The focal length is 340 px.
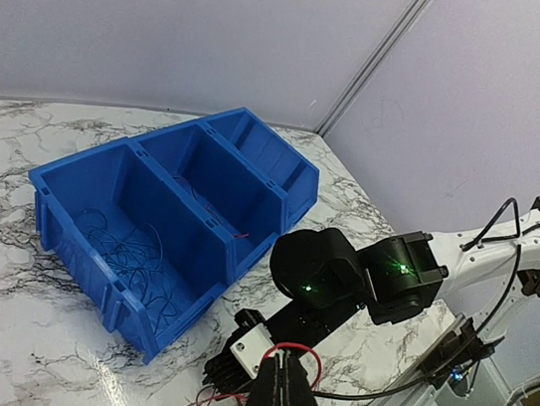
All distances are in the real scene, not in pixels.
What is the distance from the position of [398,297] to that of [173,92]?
2.128 feet

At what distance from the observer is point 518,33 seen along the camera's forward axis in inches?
24.47

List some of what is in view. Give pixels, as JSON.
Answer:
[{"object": "dark blue cables", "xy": [133, 255]}]

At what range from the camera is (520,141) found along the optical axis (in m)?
0.661

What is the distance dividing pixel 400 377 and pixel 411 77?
2.589 feet

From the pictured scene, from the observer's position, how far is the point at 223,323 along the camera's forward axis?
443 millimetres

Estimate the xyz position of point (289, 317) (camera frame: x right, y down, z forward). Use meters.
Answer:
(0.020, 0.120, 0.337)

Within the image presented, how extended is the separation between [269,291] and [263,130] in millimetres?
316

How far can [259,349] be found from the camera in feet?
1.020

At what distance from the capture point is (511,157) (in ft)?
2.240

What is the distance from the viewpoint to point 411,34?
0.856 meters

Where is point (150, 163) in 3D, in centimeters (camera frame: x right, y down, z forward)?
(-15.5, -5.1, 41.7)

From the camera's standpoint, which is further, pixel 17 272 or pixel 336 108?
pixel 336 108

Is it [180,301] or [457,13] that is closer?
[180,301]

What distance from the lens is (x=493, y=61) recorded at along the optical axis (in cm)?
68.7

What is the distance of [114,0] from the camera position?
1.605 ft

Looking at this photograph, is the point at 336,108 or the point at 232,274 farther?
the point at 336,108

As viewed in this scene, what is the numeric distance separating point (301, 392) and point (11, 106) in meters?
0.675
